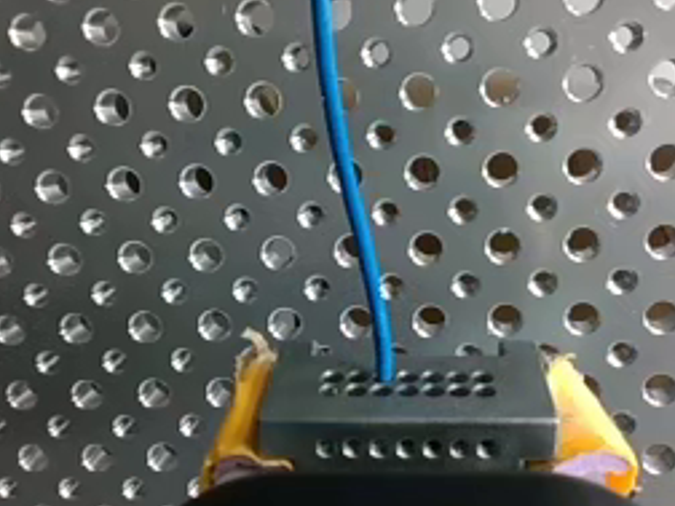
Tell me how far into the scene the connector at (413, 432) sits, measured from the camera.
I'd estimate 0.115 m.
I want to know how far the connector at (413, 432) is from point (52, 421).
Somewhere around 0.158 m.
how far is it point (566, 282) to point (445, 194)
approx 0.039 m
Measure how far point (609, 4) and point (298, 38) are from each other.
Best guess: 0.075 m.
